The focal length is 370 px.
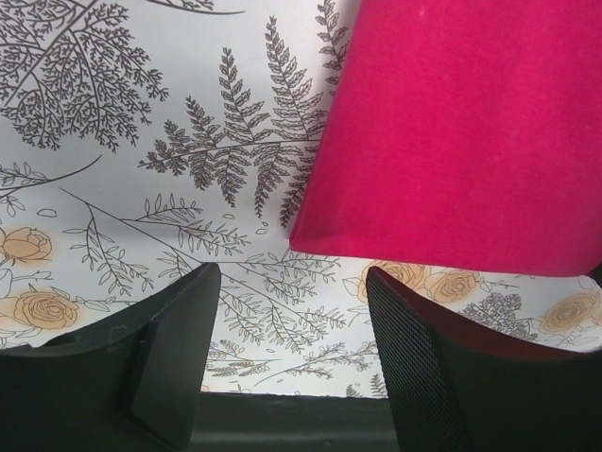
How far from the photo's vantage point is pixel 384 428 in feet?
1.012

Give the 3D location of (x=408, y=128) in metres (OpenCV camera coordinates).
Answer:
(0.041, -0.037, 0.142)

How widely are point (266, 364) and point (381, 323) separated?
4.94 inches

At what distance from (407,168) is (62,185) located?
0.445ft

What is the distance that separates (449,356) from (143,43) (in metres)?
0.123

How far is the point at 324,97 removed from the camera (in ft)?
0.453

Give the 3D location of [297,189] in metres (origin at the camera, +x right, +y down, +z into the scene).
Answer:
(-0.002, -0.015, 0.159)

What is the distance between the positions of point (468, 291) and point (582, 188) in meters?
0.081

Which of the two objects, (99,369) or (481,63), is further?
(481,63)

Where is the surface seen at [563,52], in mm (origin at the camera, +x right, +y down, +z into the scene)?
(94, -62, 133)

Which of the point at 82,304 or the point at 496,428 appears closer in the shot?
the point at 496,428

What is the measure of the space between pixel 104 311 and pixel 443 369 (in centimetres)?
16.5

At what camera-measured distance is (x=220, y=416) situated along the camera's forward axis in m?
0.253

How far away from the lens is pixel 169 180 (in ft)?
0.477

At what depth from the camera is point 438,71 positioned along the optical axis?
5.17 inches

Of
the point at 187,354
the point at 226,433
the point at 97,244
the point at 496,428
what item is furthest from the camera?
the point at 226,433

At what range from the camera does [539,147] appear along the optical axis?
15.3cm

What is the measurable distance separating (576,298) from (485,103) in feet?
0.589

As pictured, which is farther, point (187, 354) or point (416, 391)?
point (187, 354)

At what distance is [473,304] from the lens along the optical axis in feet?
0.750

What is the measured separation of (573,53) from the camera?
0.440 ft

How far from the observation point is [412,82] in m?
0.132

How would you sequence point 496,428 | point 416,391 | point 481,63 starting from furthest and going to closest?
point 481,63
point 416,391
point 496,428
